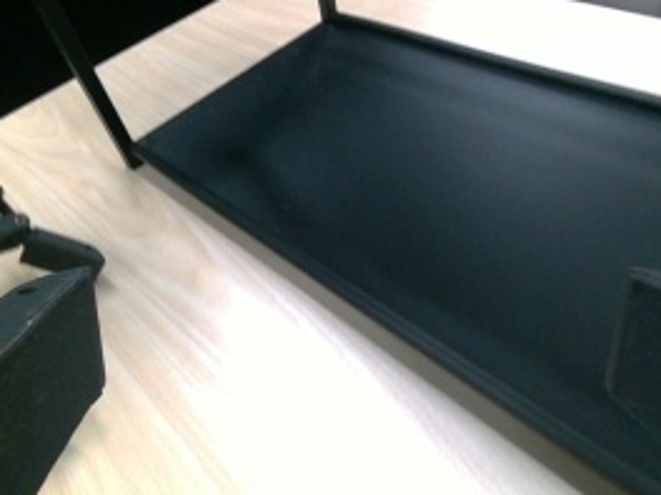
(1) The surface at 489,56 from the surface at 341,226, distance? A rough figure will do.
Solution: ~17 centimetres
(2) Out of the surface at 231,253 and the surface at 589,343, which is closer in?
Solution: The surface at 589,343
(3) please estimate depth for the surface at 341,226
A rough figure will do.
Solution: ~28 centimetres
(4) The surface at 619,81: more than 45 centimetres from the lens or not? Return a boolean.
Solution: False
(5) i need the depth for the surface at 489,56
A rough figure will do.
Solution: ~36 centimetres
